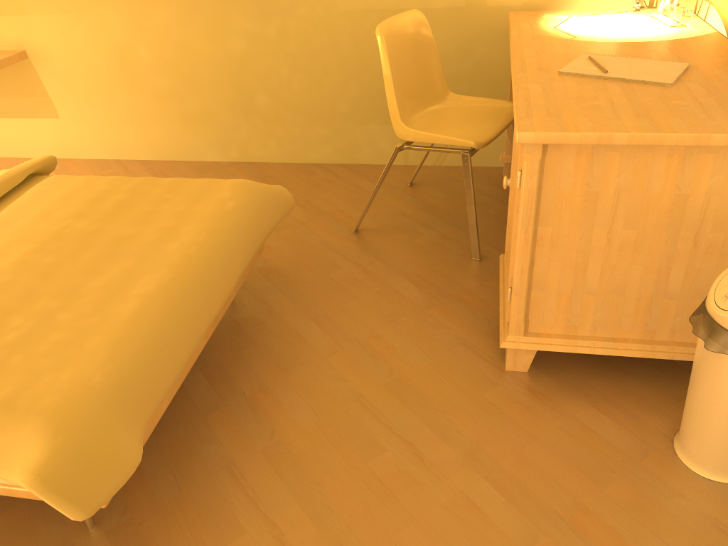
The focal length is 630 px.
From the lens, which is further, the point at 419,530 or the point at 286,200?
the point at 286,200

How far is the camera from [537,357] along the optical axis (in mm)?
1849

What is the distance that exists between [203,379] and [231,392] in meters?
0.11

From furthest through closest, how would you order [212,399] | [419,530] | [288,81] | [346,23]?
1. [288,81]
2. [346,23]
3. [212,399]
4. [419,530]

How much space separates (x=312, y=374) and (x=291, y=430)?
22 cm

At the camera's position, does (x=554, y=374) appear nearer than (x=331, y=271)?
Yes

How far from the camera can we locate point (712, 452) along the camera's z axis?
143 cm

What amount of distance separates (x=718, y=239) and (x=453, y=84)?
1.62 m

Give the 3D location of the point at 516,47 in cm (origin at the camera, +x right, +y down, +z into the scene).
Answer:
(50, -73, 205)

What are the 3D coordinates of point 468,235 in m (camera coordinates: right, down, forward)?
(0.41, -0.15, 2.48)

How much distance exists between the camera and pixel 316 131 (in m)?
3.10

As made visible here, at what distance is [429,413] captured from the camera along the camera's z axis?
168cm

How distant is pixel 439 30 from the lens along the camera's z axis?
2.75 meters

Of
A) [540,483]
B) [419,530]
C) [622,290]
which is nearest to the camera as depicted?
[419,530]

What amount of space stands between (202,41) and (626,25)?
73.0 inches

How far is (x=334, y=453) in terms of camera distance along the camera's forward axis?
62.4 inches

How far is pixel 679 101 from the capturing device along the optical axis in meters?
1.52

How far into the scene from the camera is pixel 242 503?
58.0 inches

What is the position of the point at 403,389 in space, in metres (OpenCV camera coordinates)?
(0.11, 0.33, 1.77)

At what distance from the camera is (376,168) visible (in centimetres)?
310

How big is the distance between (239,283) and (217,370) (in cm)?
27

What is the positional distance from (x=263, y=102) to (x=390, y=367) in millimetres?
1746
